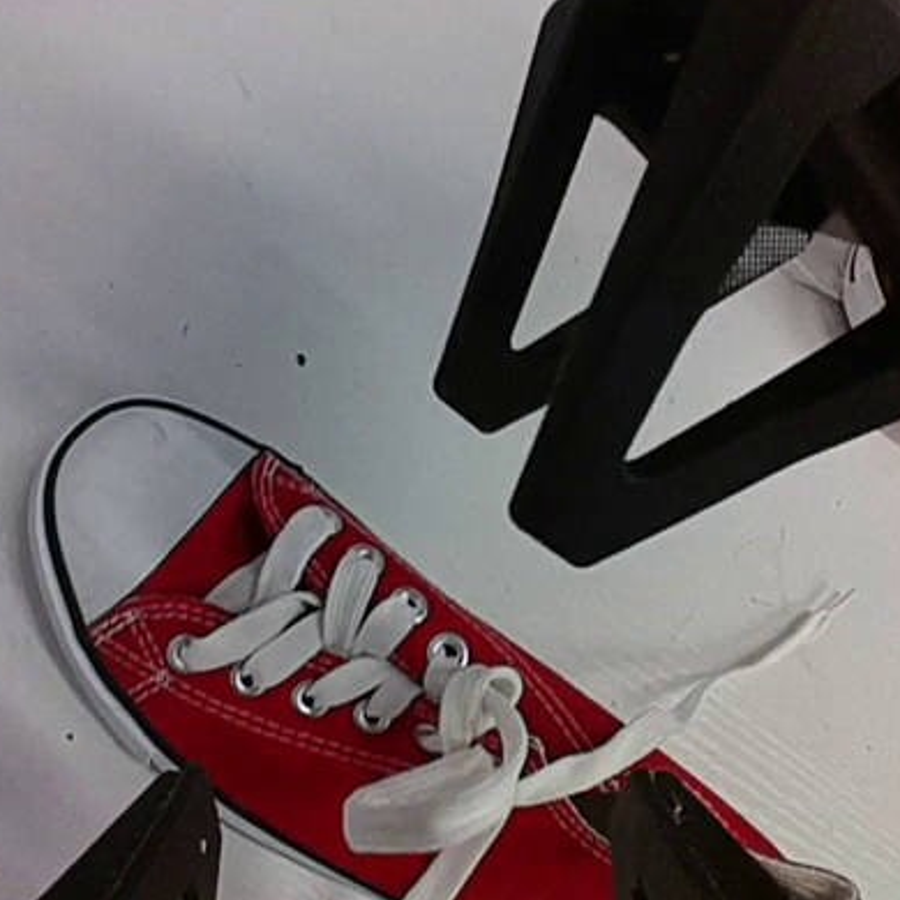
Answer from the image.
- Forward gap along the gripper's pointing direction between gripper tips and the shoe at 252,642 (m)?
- 0.076 m.
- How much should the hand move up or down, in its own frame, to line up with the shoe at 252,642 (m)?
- 0.042 m down.
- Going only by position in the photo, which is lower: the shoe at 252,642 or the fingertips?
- The fingertips.
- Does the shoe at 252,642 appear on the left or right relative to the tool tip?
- Left.
